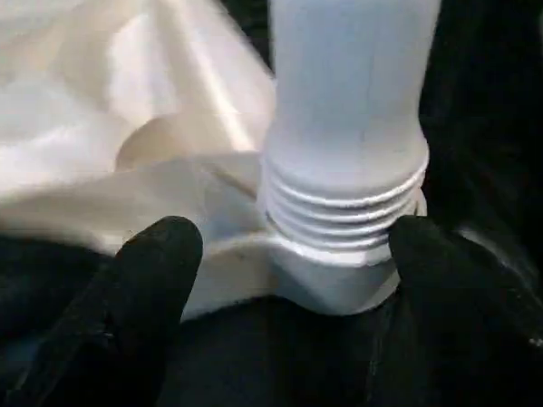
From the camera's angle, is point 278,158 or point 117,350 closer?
point 117,350

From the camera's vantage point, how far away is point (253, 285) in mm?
121

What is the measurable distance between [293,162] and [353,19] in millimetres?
35

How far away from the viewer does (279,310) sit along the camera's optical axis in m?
0.12

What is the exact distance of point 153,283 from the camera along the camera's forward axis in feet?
0.23

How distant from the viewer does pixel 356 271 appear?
0.10 m

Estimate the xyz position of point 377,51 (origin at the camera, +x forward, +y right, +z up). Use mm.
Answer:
(73, 22, 31)

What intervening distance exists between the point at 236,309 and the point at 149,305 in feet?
0.20

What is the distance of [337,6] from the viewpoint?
0.07 m

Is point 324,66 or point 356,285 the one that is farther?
point 356,285

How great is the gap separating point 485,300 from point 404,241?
2.6 centimetres

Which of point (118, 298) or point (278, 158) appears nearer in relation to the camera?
point (118, 298)

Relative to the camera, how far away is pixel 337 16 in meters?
0.07

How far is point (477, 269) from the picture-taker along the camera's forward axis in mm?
70

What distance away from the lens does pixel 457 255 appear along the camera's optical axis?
76 millimetres

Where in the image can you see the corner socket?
[340, 284]

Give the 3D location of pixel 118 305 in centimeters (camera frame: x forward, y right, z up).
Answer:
(6.3, -2.8, -1.8)
